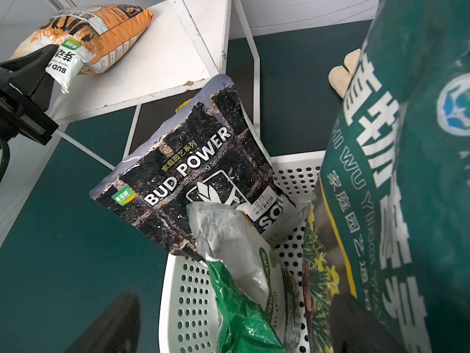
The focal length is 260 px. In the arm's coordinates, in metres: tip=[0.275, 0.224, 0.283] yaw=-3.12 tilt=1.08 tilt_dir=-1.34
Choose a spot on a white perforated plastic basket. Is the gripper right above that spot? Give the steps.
White perforated plastic basket: pixel (189, 319)
Going straight down, the gripper lands at: (313, 335)
Gap right in the picture ≈ -0.142 m
Gap up in the picture ≈ 0.014 m
Picture right, in the arm's axes = (cos(yaw), sin(yaw)) = (cos(-3.12), sin(-3.12)) = (-1.000, -0.022)
Picture up, in the arm's axes = (-sin(yaw), cos(yaw)) = (0.022, -1.000)
Move = gap right · picture right + gap up · picture up = -0.142 · (-1.000, -0.022) + 0.014 · (0.022, -1.000) = (0.142, -0.011) m
Goal = tip + move = (0.275, 0.224) + (0.142, -0.011) = (0.417, 0.213) m
Distance to move = √(0.142² + (-0.011)²) = 0.142 m
Lined up (within 0.02 m)? 0.142 ≥ 0.02, so no
